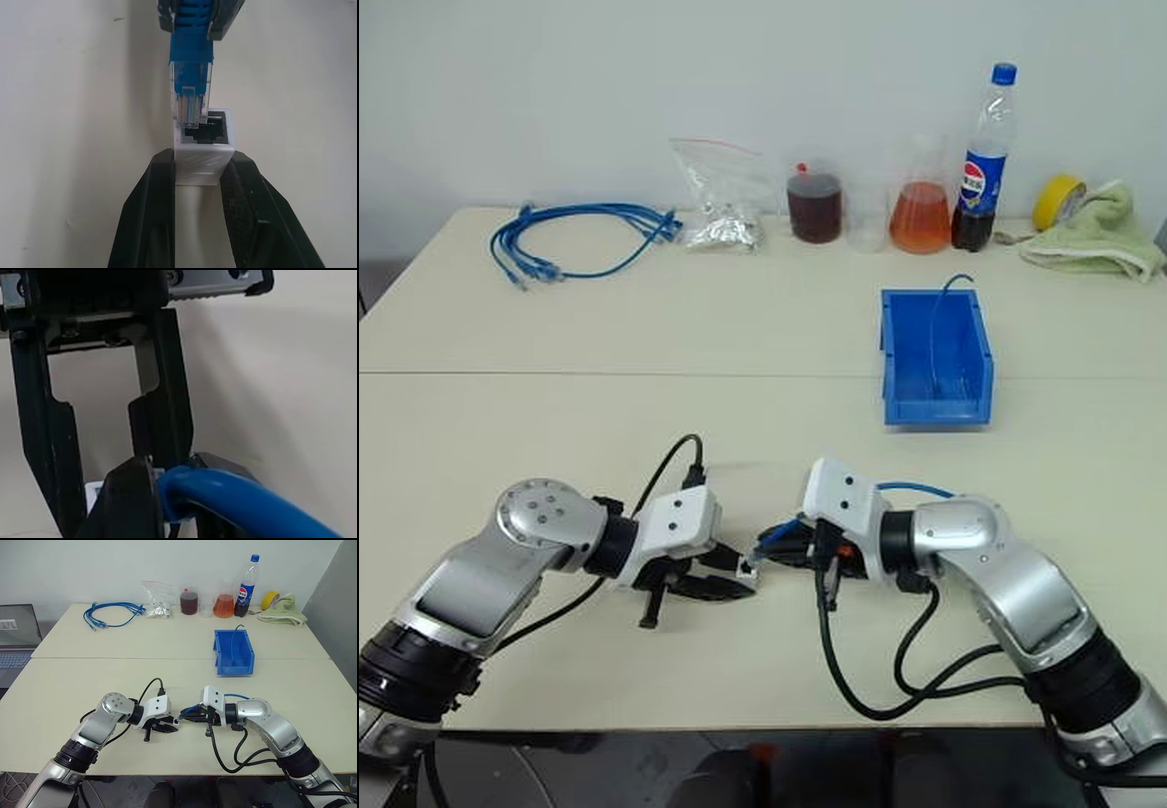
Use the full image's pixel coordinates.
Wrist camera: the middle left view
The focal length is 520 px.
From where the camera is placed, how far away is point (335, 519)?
0.648 ft

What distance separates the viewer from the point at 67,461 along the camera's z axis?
0.144 m

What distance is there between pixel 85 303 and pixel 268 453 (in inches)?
4.28

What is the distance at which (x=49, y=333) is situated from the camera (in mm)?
147

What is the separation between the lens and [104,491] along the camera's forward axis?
0.256 feet

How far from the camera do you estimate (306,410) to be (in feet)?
0.762

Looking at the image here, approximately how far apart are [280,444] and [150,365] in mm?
84

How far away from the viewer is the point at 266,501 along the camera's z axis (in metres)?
0.066

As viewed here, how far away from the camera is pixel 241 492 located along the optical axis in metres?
0.068

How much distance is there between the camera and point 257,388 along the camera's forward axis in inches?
9.39

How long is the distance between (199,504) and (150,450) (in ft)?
0.283

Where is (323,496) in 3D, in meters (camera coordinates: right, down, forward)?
(0.055, 0.035, 0.204)

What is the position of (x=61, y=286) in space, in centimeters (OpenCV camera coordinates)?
(-3.1, -3.1, 13.5)

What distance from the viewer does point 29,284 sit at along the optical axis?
0.133 meters

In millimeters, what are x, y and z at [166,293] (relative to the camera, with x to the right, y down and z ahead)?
(-3, -30, 143)
